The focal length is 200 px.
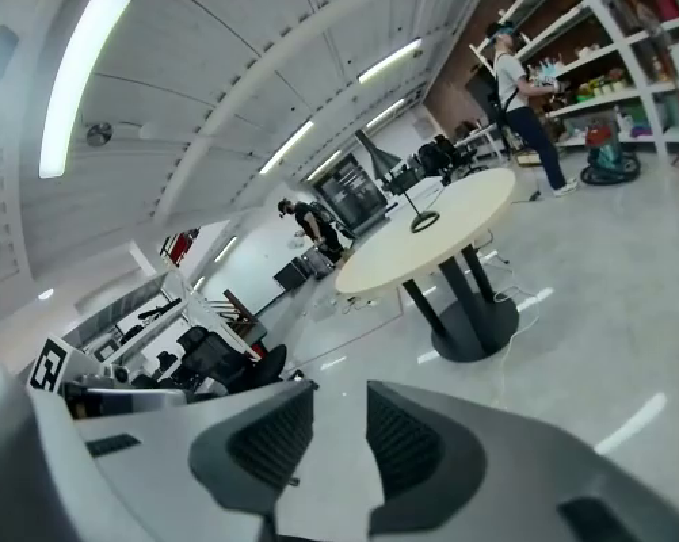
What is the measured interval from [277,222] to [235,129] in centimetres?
286.2

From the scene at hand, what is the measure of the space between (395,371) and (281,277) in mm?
4761

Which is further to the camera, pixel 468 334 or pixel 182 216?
pixel 182 216

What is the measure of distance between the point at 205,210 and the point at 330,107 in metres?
3.105

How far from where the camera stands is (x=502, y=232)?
1.613 meters

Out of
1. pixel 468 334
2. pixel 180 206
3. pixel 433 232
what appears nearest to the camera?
pixel 433 232

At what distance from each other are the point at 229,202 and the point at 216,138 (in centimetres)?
242.3

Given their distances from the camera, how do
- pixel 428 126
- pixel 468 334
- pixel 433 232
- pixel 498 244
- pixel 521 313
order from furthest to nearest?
1. pixel 428 126
2. pixel 498 244
3. pixel 468 334
4. pixel 521 313
5. pixel 433 232

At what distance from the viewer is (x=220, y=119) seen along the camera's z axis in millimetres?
1796

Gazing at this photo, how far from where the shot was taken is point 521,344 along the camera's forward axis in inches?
30.23

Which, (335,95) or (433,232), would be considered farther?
(335,95)

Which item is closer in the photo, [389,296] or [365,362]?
[365,362]

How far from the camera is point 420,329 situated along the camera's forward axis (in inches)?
55.95

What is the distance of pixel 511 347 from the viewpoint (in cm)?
79.7

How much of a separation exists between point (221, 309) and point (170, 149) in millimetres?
5006

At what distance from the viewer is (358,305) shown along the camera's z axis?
2588 mm

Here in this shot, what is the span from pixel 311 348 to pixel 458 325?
180.6cm

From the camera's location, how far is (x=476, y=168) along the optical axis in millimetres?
3786

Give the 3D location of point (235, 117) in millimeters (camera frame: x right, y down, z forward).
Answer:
(-1326, -1977, 2118)

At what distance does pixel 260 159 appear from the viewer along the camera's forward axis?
11.585 feet

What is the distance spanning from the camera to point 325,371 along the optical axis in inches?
70.84

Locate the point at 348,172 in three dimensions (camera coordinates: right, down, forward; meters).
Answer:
(0.268, -2.834, 5.589)

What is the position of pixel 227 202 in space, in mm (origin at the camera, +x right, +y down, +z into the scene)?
(-2476, -1529, 4093)
